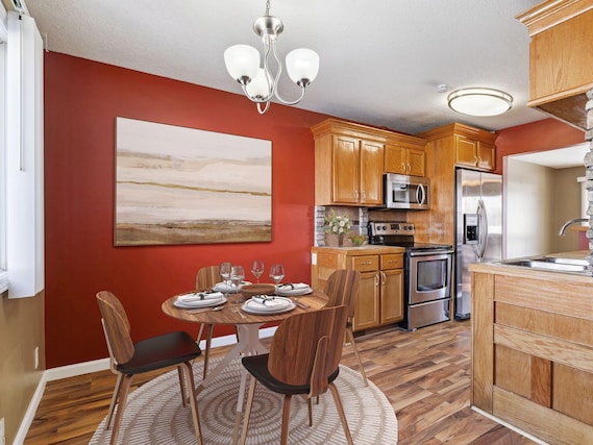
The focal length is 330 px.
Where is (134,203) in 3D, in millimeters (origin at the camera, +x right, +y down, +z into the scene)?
(-1395, -162, 2934)

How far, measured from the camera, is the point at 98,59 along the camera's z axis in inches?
110

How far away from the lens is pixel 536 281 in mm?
1827

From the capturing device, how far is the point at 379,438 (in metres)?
1.85

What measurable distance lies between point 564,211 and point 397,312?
4914 mm

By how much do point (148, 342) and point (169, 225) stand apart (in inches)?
48.8

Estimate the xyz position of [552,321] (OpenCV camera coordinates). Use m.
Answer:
(1.39, 0.54, 1.76)

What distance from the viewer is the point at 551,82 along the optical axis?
72.5 inches

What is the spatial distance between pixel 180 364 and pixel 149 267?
1399 millimetres

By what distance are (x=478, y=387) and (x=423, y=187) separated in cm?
279

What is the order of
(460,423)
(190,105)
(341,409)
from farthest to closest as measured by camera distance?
(190,105), (460,423), (341,409)

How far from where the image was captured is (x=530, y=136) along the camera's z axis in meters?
4.25

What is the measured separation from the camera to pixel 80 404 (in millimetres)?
2269

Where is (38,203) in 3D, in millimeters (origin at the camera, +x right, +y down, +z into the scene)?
(-1524, -111, 2021)

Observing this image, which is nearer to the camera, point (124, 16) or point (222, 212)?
point (124, 16)

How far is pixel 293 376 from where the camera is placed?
146cm

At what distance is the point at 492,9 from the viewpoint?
2055 millimetres

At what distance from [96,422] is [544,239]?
670 centimetres

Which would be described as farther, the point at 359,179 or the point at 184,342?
the point at 359,179

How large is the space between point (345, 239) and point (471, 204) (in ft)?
5.65

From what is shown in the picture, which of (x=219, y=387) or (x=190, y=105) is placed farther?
(x=190, y=105)

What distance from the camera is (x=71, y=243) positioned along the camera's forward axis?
271 centimetres

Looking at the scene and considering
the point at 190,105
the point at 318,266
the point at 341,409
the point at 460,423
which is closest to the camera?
the point at 341,409
